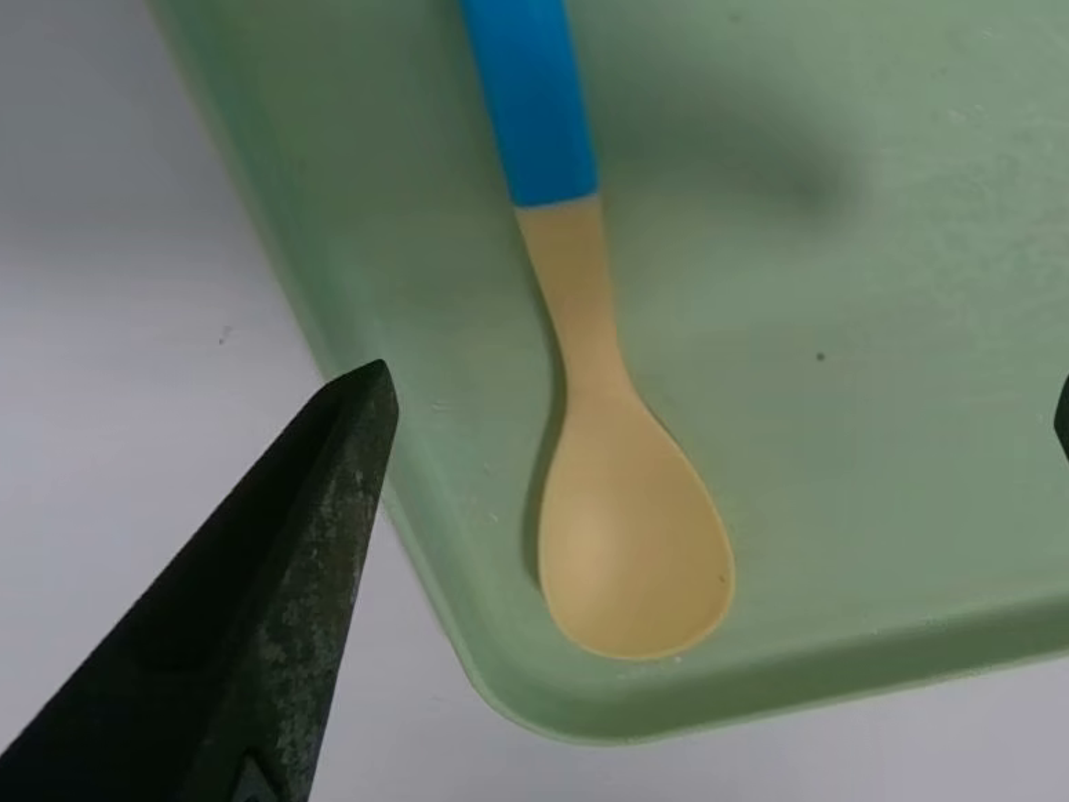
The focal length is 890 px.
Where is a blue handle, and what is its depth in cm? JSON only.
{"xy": [534, 171], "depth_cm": 13.9}
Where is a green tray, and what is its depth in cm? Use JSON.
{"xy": [1000, 158], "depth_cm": 15.8}
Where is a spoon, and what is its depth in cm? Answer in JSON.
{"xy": [633, 540], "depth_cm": 18.8}
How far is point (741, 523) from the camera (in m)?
0.196
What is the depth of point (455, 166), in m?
0.152
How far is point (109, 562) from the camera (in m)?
0.194
